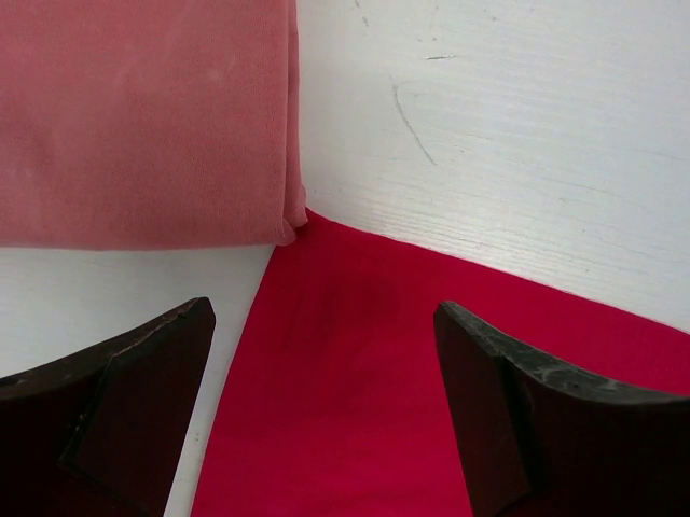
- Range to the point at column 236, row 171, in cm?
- 16.0 centimetres
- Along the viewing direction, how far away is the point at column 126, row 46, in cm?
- 16.3 centimetres
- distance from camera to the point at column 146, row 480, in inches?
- 4.0 inches
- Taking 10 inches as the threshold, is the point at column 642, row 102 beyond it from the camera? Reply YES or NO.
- NO
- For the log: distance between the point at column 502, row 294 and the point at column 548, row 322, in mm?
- 26 millimetres
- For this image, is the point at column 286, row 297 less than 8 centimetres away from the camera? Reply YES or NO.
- NO
